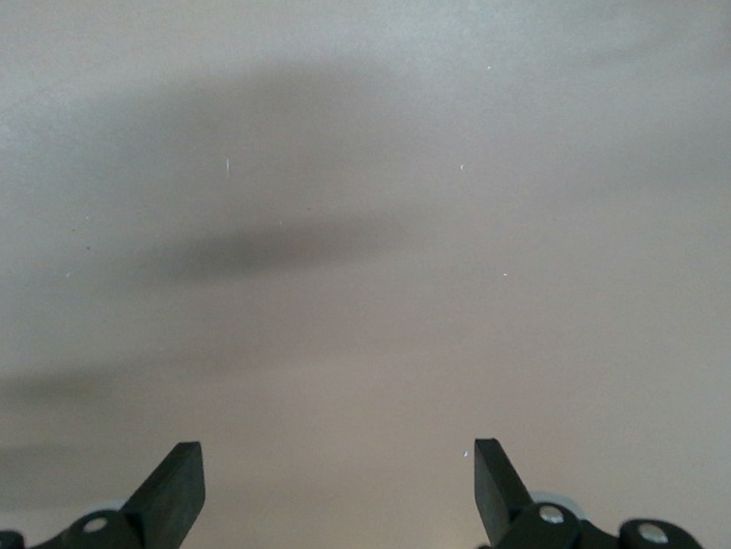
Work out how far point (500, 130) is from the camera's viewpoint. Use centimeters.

37.6 centimeters

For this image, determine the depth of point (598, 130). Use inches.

14.8 inches

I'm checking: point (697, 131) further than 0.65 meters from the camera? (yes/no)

No

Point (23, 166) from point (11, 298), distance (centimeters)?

13.5 centimeters

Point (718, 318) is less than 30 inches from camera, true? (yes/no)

Yes

